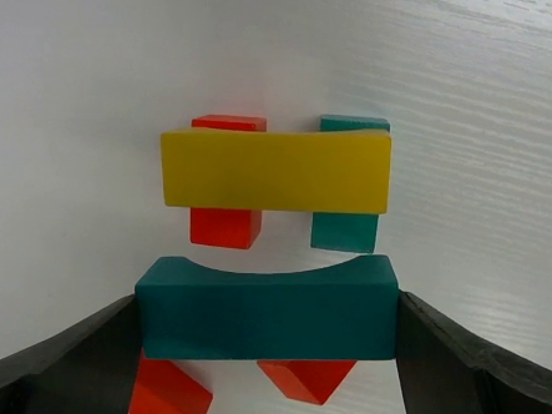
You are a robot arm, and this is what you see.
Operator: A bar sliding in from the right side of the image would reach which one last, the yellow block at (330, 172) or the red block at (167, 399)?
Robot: the red block
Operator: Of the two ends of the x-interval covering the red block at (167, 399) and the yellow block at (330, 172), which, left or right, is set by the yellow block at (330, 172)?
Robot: right
